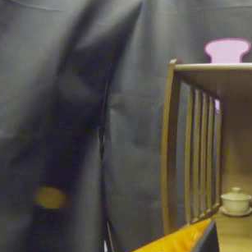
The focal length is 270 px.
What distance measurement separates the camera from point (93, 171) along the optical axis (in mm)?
863

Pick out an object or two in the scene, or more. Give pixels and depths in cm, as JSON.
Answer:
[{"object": "lidded cup", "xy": [235, 202], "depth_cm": 61.8}]

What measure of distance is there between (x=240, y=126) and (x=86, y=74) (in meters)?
0.506

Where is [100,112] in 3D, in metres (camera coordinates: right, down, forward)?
(-0.087, -0.046, 0.898)

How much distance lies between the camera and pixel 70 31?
0.754 meters

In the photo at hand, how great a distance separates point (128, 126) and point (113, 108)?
83mm

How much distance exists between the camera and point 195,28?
0.876 meters

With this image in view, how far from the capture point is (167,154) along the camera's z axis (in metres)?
0.472

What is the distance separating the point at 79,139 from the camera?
0.843m

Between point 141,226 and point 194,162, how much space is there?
15.65 inches

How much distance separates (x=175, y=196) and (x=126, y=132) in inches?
16.51

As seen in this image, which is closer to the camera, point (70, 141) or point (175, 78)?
point (175, 78)

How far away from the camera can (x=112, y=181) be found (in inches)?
34.03

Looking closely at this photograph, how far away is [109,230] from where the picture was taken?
88.6cm

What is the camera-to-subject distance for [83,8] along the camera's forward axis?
0.778 m

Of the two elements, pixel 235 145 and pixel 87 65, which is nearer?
pixel 235 145

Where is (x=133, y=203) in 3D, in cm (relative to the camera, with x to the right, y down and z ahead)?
(0.4, 27.7, 85.2)

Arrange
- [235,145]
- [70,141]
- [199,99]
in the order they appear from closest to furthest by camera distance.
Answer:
[199,99] < [235,145] < [70,141]
